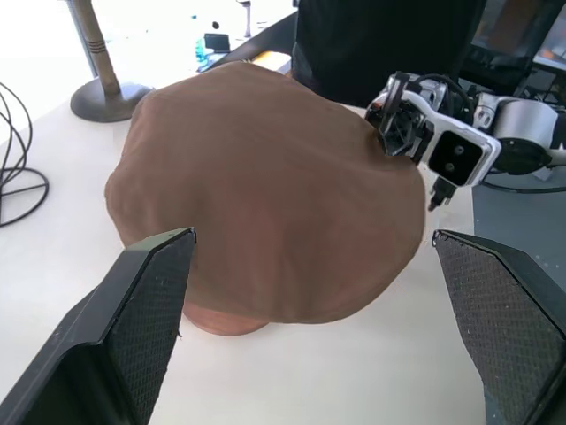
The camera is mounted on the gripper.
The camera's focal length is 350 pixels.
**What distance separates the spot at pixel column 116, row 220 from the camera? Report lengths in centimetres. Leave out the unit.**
21.0

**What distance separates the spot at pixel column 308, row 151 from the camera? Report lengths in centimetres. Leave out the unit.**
22.7

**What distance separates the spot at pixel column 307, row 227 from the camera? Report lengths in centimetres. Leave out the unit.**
21.1

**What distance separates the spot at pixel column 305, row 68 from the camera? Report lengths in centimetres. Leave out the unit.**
89.3

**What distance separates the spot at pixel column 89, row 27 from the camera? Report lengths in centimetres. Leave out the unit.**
53.9

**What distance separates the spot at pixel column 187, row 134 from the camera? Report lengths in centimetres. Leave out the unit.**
21.6

